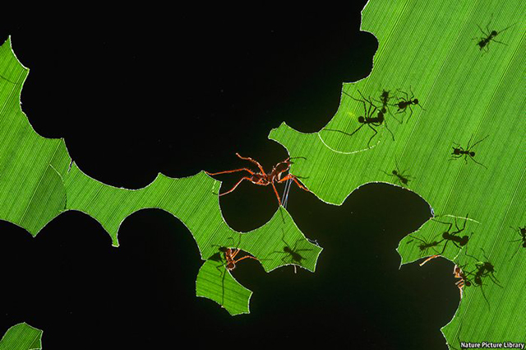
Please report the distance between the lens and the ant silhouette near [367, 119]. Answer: 8.6 cm
